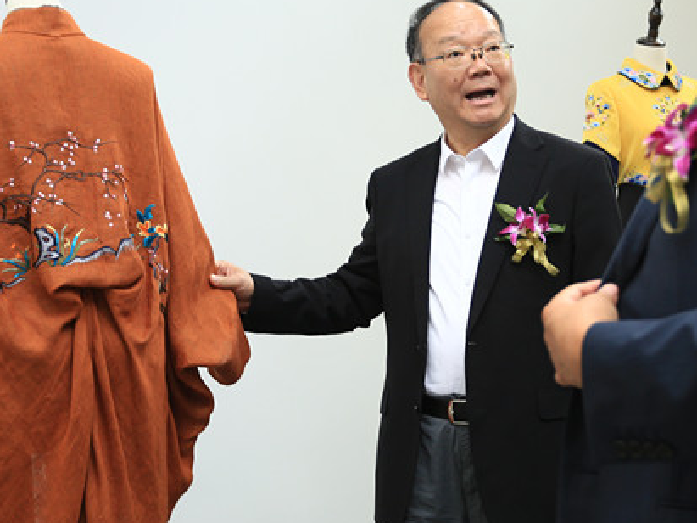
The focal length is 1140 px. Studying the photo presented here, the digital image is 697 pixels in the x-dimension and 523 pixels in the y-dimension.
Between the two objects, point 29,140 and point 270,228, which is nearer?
point 29,140

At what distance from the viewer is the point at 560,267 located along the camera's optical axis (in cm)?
233

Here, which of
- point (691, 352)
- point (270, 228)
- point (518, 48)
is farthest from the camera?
point (518, 48)

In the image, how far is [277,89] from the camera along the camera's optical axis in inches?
164

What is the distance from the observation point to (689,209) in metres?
1.09

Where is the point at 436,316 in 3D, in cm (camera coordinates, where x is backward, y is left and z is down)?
(-240, -19, 12)

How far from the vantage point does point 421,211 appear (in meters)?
2.47

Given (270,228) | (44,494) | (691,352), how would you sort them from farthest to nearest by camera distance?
(270,228) → (44,494) → (691,352)

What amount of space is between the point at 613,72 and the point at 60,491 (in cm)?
405

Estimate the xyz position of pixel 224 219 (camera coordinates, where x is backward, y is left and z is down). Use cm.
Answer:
(-406, 43, -15)

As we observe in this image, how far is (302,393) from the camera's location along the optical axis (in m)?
4.32

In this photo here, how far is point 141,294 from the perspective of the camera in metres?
2.21

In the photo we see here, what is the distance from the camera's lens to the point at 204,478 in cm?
403

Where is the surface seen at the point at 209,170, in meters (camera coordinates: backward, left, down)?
(-3.99, 0.47, -0.31)

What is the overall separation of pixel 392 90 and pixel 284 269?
34.0 inches

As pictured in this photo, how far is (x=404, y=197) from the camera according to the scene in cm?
253

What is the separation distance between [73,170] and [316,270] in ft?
7.29

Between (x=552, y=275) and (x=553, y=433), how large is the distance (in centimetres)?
32

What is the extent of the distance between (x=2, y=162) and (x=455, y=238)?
91 cm

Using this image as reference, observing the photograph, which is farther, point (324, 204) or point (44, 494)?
point (324, 204)

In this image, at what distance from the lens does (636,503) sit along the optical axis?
118cm

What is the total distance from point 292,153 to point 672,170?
10.5 ft
